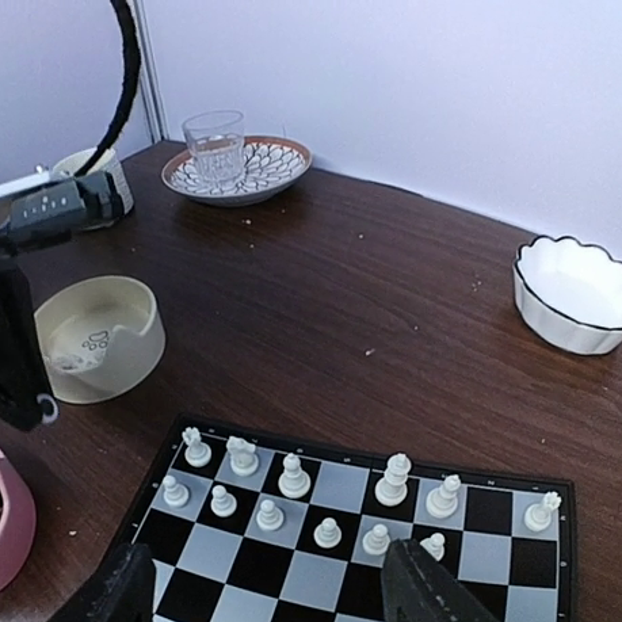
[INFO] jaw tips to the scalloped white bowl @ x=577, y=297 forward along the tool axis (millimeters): 299
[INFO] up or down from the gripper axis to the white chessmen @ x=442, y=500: down
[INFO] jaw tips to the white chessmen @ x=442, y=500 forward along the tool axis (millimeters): 118
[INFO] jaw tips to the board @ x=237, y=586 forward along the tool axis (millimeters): 87
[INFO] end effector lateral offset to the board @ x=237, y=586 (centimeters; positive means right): -1.5
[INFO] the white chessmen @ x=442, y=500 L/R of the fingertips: right
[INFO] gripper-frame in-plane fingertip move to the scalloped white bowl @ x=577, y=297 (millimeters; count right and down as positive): 311, 44
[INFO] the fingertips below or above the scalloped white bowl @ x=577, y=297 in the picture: below
